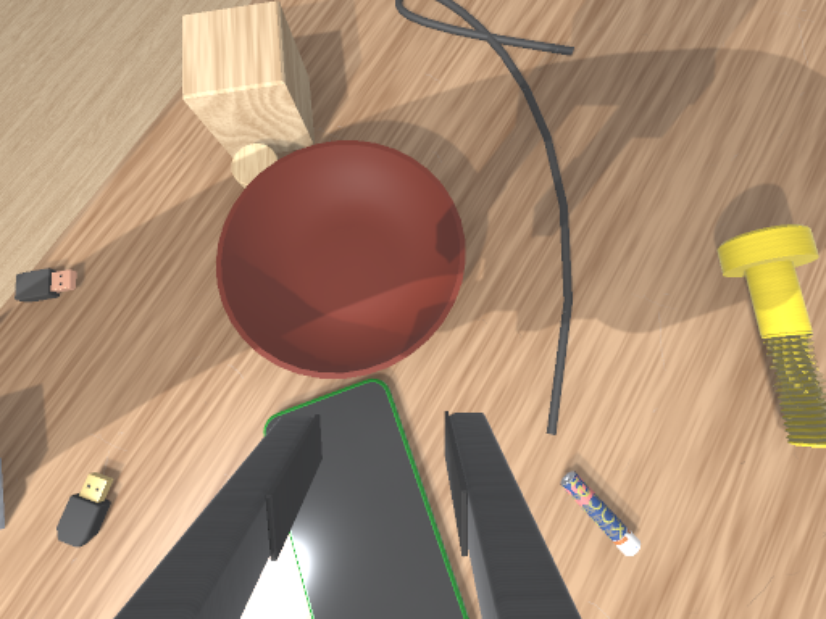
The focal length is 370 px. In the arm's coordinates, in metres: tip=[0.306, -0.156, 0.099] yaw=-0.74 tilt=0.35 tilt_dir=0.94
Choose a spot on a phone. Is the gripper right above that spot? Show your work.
Phone: at (368, 516)
Spot straight below the gripper: (404, 413)
Offset right in the image ~ -0.019 m
Offset up in the image ~ -0.051 m
Image right, in the arm's axes = (cos(yaw), sin(yaw)) = (cos(-0.74), sin(-0.74)) = (0.738, -0.674)
Image up, in the arm's axes = (-sin(yaw), cos(yaw)) = (0.674, 0.738)
Move = offset right * image right + offset up * image up = -0.019 * (0.738, -0.674) + (-0.051) * (0.674, 0.738) = (-0.048, -0.025) m
Goal = tip + move = (0.306, -0.156) + (-0.048, -0.025) = (0.258, -0.181) m
Length of the move = sqrt((-0.048)**2 + (-0.025)**2) = 0.054 m
Lined up (within 0.02 m)? 0.054 >= 0.02, so no
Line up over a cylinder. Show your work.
Cylinder: at (252, 162)
Spot straight below the gripper: (404, 413)
Offset right in the image ~ -0.087 m
Offset up in the image ~ 0.150 m
Image right, in the arm's axes = (cos(yaw), sin(yaw)) = (cos(-0.74), sin(-0.74)) = (0.738, -0.674)
Image up, in the arm's axes = (-sin(yaw), cos(yaw)) = (0.674, 0.738)
Move = offset right * image right + offset up * image up = -0.087 * (0.738, -0.674) + 0.150 * (0.674, 0.738) = (0.037, 0.169) m
Goal = tip + move = (0.306, -0.156) + (0.037, 0.169) = (0.343, 0.013) m
Length of the move = sqrt(0.037**2 + 0.169**2) = 0.173 m
Already lined up (within 0.02 m)? 0.173 >= 0.02, so no
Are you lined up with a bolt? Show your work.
Bolt: at (783, 319)
Spot straight below the gripper: (404, 413)
Offset right in the image ~ 0.195 m
Offset up in the image ~ 0.044 m
Image right, in the arm's axes = (cos(yaw), sin(yaw)) = (cos(-0.74), sin(-0.74)) = (0.738, -0.674)
Image up, in the arm's axes = (-sin(yaw), cos(yaw)) = (0.674, 0.738)
Move = offset right * image right + offset up * image up = 0.195 * (0.738, -0.674) + 0.044 * (0.674, 0.738) = (0.174, -0.099) m
Goal = tip + move = (0.306, -0.156) + (0.174, -0.099) = (0.480, -0.255) m
Length of the move = sqrt(0.174**2 + (-0.099)**2) = 0.200 m
Lined up (within 0.02 m)? 0.200 >= 0.02, so no
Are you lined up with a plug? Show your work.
Plug: at (84, 511)
Spot straight below the gripper: (404, 413)
Offset right in the image ~ -0.172 m
Offset up in the image ~ -0.046 m
Image right, in the arm's axes = (cos(yaw), sin(yaw)) = (cos(-0.74), sin(-0.74)) = (0.738, -0.674)
Image up, in the arm's axes = (-sin(yaw), cos(yaw)) = (0.674, 0.738)
Move = offset right * image right + offset up * image up = -0.172 * (0.738, -0.674) + (-0.046) * (0.674, 0.738) = (-0.158, 0.082) m
Goal = tip + move = (0.306, -0.156) + (-0.158, 0.082) = (0.148, -0.074) m
Length of the move = sqrt((-0.158)**2 + 0.082**2) = 0.178 m
Lined up (within 0.02 m)? 0.178 >= 0.02, so no
